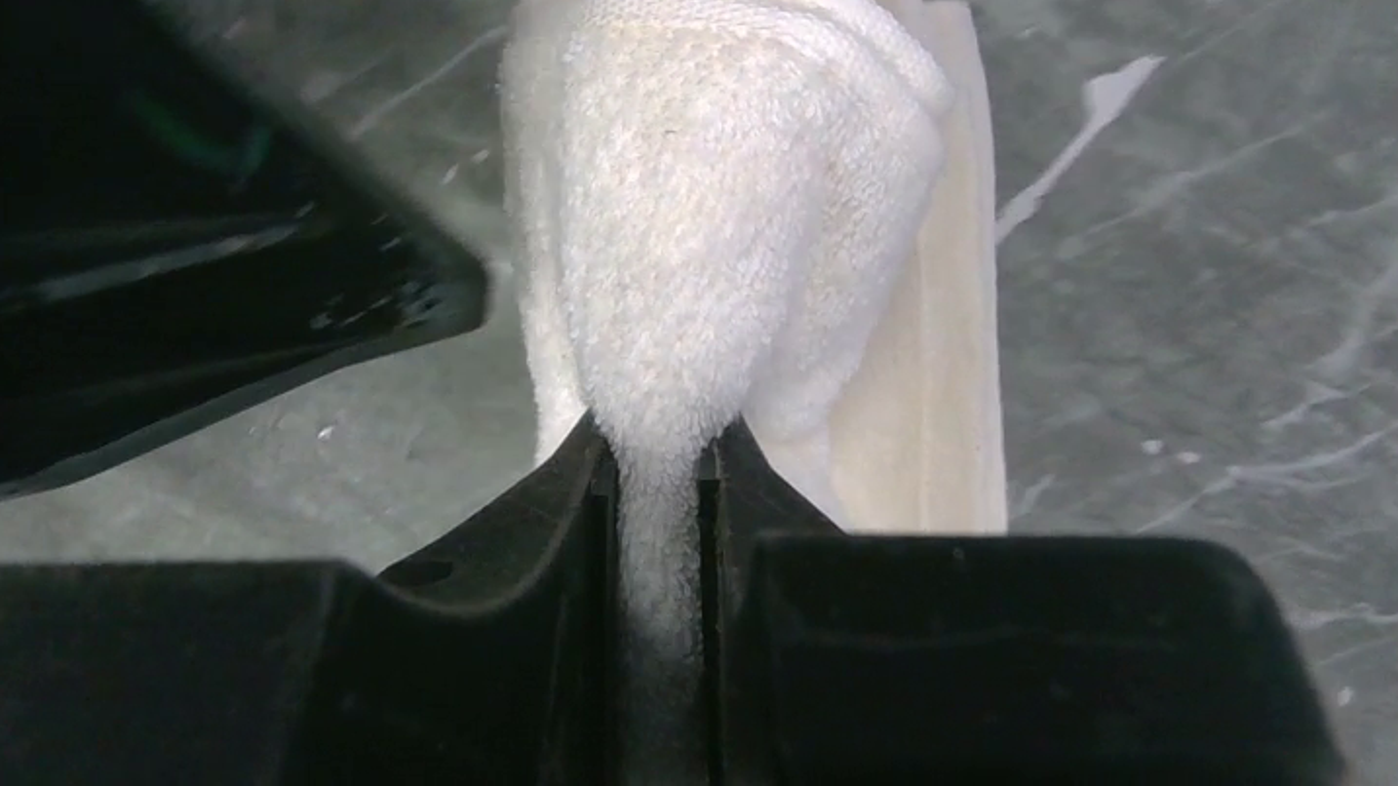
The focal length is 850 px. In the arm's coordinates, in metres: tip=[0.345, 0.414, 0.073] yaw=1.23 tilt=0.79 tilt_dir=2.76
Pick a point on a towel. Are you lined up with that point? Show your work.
Towel: at (739, 127)
Going straight down, the gripper lands at: (674, 368)
Error right in the picture ≈ 0.011 m
Error up in the picture ≈ 0.050 m
Picture right, in the arm's axes = (cos(yaw), sin(yaw)) = (cos(1.23), sin(1.23)) = (0.334, 0.942)
Picture up, in the arm's axes = (-sin(yaw), cos(yaw)) = (-0.942, 0.334)
Move = error right × picture right + error up × picture up = 0.011 × (0.334, 0.942) + 0.050 × (-0.942, 0.334) = (-0.043, 0.027) m
New position = tip + move = (0.345, 0.414) + (-0.043, 0.027) = (0.302, 0.441) m
Distance to move = √((-0.043)² + 0.027²) = 0.051 m
Lined up (within 0.02 m)? 0.051 ≥ 0.02, so no
